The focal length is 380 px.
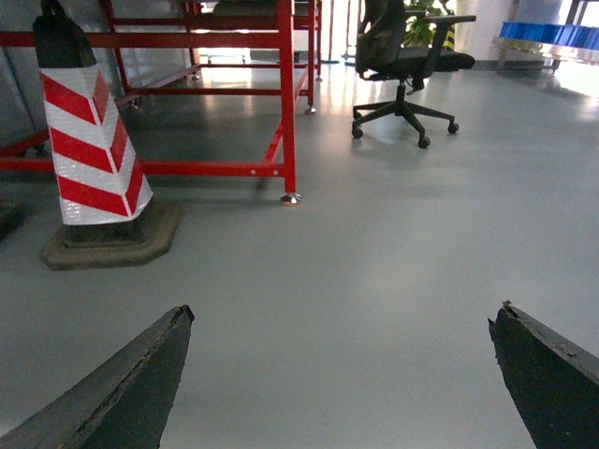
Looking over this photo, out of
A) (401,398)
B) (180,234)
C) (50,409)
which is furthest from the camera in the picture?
(180,234)

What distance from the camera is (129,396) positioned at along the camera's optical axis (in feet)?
0.25

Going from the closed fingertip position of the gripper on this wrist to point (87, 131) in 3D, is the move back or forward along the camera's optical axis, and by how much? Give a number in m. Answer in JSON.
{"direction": "forward", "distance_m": 0.891}

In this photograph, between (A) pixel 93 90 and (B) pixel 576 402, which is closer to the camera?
(B) pixel 576 402

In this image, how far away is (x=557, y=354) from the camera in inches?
3.00

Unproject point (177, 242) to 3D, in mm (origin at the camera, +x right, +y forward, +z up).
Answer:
(-404, 1193, -31)

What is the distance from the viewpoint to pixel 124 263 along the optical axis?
108.5 cm

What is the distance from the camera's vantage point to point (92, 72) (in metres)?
0.98

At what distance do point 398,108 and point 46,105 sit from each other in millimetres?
1688

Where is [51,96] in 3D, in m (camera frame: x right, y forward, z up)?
(-0.644, 0.951, 0.347)

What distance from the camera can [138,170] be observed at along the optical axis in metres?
1.17

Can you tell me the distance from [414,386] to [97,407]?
2.583ft

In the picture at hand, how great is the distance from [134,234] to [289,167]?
1.827 feet

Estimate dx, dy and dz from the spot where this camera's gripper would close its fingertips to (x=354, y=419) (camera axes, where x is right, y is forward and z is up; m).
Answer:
(0.084, 0.600, -0.327)

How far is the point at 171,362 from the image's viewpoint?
91 millimetres

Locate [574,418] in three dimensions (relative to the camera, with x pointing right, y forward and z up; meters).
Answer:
(0.052, 0.072, -0.036)

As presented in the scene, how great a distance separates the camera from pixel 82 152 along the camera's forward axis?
101.1cm

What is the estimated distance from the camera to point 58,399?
69 millimetres

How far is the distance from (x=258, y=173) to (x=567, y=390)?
132.1cm

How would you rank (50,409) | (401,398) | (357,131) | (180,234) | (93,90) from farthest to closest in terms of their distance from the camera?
1. (357,131)
2. (180,234)
3. (93,90)
4. (401,398)
5. (50,409)

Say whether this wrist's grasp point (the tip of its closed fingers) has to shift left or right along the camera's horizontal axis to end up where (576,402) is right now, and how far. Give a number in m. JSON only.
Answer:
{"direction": "right", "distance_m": 0.043}

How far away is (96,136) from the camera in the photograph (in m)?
1.00

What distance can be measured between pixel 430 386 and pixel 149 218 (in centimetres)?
96.1

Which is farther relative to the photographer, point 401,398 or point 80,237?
point 80,237

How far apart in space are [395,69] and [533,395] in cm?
201.3

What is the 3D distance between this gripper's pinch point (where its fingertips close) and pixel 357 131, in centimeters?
206.7
